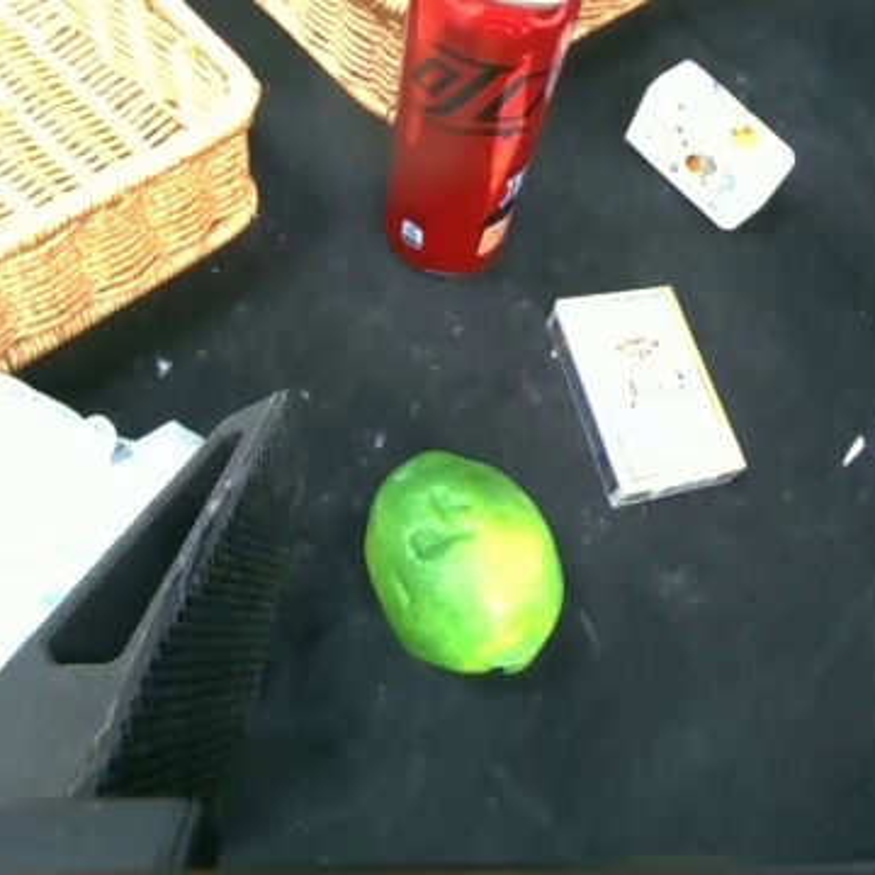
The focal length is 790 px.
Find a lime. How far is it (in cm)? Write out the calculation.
Pixel: (463, 565)
Edges: (464, 458), (464, 674)
Size in pixels = 674 - 458 = 216 px
Actual size ≈ 7.3 cm
Distance = focal length * actual size / size in pixels = 790 * 7.3 / 216 = 26.7 cm
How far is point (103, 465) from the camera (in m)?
0.22
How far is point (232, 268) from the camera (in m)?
0.34
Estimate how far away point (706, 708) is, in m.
0.32
